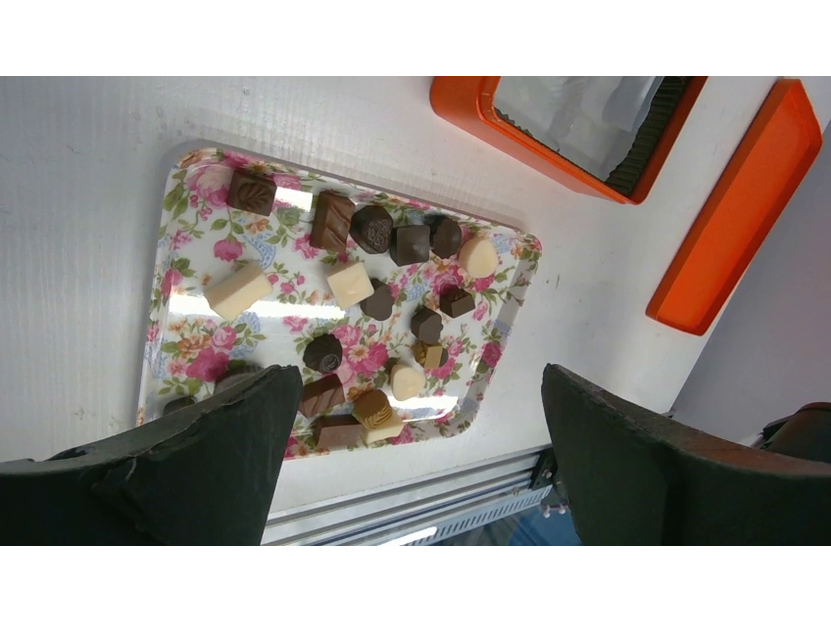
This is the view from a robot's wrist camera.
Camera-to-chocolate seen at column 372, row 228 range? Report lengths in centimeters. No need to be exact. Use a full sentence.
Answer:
The chocolate seen at column 372, row 228 is at a depth of 28 cm.
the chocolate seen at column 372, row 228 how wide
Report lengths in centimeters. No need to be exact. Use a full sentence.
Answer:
The chocolate seen at column 372, row 228 measures 3 cm across.
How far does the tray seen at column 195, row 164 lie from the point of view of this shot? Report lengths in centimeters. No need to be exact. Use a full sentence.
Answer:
From the lens, the tray seen at column 195, row 164 is about 22 cm away.
